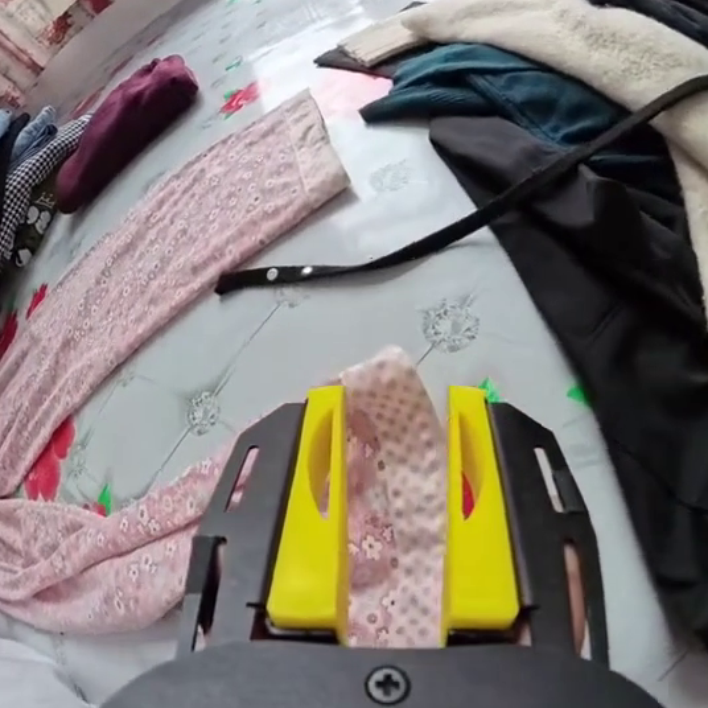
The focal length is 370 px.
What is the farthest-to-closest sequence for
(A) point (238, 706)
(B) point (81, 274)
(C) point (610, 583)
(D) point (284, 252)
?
(B) point (81, 274), (D) point (284, 252), (C) point (610, 583), (A) point (238, 706)

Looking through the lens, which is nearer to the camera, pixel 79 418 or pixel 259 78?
pixel 79 418

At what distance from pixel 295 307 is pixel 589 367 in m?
0.197

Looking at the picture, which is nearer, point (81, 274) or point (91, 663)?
point (91, 663)

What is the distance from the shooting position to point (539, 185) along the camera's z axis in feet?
0.646

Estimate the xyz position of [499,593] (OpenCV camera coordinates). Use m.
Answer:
(0.027, 0.044, 0.056)

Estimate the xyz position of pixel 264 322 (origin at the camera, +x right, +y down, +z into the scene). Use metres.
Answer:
(-0.067, -0.024, 0.274)

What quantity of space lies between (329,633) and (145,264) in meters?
0.418

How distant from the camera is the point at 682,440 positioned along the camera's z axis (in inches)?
5.46

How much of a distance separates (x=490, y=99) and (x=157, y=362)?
355 millimetres

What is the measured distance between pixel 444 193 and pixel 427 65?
0.161 m

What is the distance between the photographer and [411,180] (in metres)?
0.275

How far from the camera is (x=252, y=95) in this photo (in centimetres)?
43.7

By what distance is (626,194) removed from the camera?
159 mm

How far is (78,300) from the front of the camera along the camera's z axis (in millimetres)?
420

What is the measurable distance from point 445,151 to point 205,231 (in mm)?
234

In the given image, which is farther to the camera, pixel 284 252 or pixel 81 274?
pixel 81 274

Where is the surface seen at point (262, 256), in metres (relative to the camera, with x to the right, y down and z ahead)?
(-0.077, -0.082, 0.301)

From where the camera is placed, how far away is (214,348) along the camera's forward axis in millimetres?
285

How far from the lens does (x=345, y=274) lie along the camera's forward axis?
0.862 feet

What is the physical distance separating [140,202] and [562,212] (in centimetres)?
49.4

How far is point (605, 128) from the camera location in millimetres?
194

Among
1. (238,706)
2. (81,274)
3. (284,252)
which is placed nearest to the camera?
(238,706)
